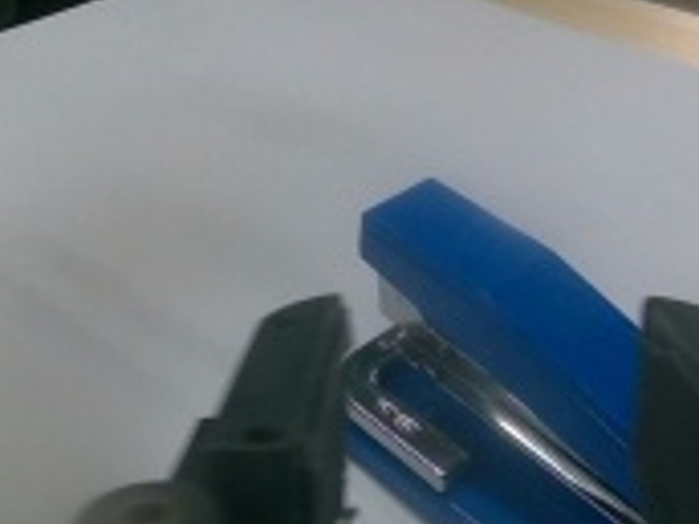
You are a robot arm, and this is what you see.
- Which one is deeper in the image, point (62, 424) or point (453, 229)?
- Point (62, 424)
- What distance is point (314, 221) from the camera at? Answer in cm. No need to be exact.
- 31 centimeters
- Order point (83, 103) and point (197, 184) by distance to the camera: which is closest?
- Point (197, 184)
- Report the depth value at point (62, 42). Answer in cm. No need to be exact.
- 47 centimeters
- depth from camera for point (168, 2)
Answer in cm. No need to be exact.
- 50 centimeters
